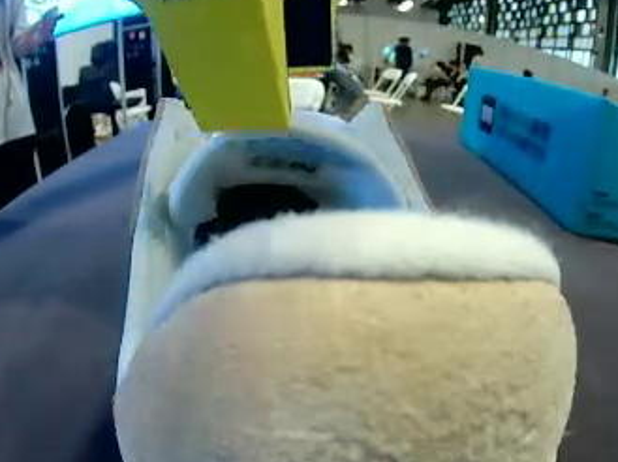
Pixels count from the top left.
[request] Estimate depth: the point at column 521, row 55.
[reply] 550 cm
[request] in the picture how much farther away the point at column 525, row 2 is than the point at column 132, row 64
[reply] 134 cm
[request] What is the depth value of the point at column 444, row 46?
[reply] 565 cm
[request] distance the point at column 444, row 46 and the point at column 541, row 194
[reply] 634 cm
[request] Along the viewing direction, how far away is the point at column 541, row 194?
[reply] 38 cm
[request] What's the camera depth reading for the point at column 21, row 404?
[reply] 14 cm
[request] Estimate the distance that separates the point at column 79, row 121 and the point at column 21, row 404.
[reply] 347 cm
[request] The point at column 79, row 121 is how far from the camera?
[reply] 290 cm
